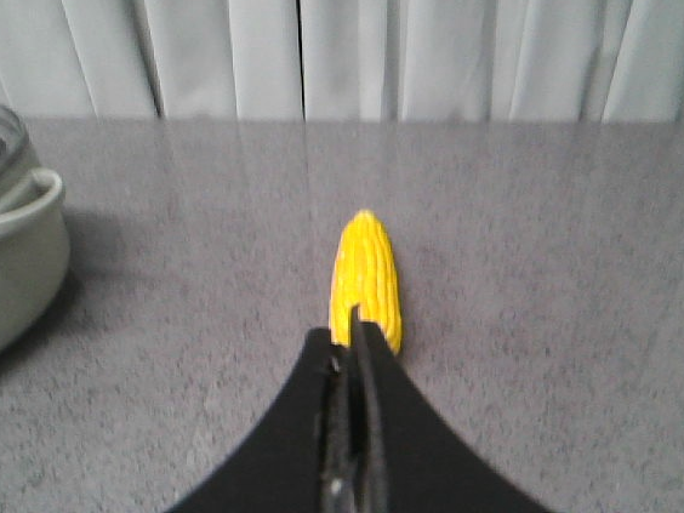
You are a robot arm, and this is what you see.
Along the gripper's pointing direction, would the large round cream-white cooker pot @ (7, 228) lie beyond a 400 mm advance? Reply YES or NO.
NO
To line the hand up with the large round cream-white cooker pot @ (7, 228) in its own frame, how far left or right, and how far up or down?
left 210 mm; down 74 mm
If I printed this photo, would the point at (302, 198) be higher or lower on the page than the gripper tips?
higher
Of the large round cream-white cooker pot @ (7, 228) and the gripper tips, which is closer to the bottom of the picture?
the gripper tips
